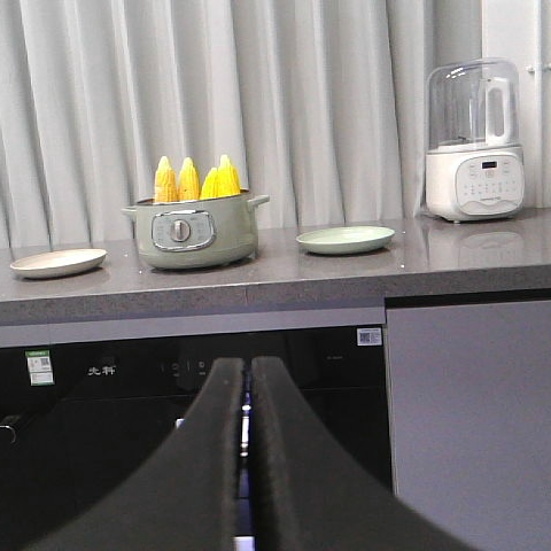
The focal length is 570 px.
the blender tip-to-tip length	36 centimeters
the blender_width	22 centimeters
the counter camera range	94 centimeters
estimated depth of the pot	104 centimeters
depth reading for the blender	132 centimeters
